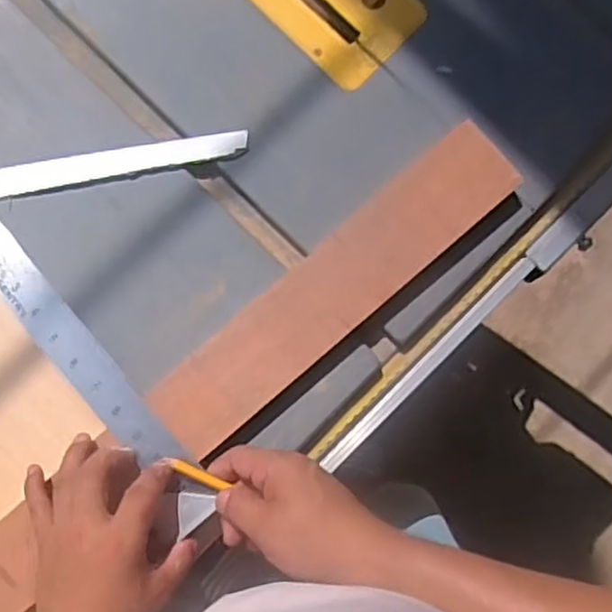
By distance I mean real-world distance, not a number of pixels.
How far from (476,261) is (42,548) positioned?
408 mm

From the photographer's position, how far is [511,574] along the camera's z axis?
1.327 ft

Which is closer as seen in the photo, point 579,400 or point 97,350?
point 97,350

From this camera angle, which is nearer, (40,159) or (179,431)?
(179,431)

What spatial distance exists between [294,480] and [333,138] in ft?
0.96

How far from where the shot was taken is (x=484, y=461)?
4.605ft

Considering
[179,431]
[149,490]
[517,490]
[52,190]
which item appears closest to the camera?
[149,490]

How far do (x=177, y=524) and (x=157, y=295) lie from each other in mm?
182

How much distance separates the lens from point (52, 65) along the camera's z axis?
58.6 centimetres

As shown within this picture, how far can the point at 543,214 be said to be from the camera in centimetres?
61.8

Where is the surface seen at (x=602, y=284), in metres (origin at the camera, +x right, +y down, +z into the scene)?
(0.589, -0.029, 1.514)

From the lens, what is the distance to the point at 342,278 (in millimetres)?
554

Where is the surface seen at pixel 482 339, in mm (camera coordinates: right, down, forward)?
(348, 78, 1456)

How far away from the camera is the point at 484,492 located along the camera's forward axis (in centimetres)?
138.9

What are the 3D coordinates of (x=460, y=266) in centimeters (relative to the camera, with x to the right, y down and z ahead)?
(12.2, -2.7, 59.2)

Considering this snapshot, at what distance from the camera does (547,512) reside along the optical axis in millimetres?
1360

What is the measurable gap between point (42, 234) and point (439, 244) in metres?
0.31

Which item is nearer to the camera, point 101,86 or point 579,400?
point 101,86

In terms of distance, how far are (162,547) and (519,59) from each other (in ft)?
1.60

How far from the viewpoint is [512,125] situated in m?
0.62

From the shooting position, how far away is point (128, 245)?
0.56 meters

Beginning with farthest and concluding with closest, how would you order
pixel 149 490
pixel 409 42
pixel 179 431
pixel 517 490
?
pixel 517 490, pixel 409 42, pixel 179 431, pixel 149 490

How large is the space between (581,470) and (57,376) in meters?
1.14
